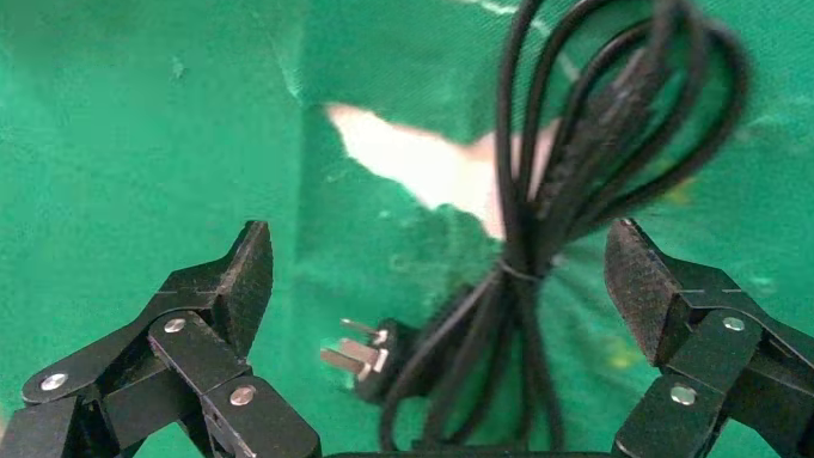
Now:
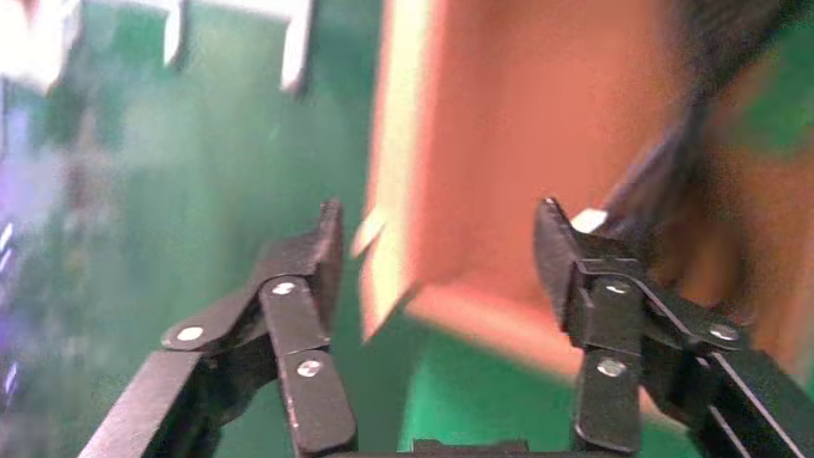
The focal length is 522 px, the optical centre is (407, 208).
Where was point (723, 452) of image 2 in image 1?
on the gripper
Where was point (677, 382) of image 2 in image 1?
on the gripper
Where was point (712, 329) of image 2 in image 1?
on the gripper
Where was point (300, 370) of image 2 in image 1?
on the gripper
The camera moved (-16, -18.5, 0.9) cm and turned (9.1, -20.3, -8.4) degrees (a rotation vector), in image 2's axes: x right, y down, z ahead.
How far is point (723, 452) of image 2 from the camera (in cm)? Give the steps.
Same point in image 1: it moves with the camera, so can't triangulate
Depth: about 9.4 cm
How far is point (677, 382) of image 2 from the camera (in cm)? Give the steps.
Same point in image 1: it moves with the camera, so can't triangulate
Depth: about 10.7 cm
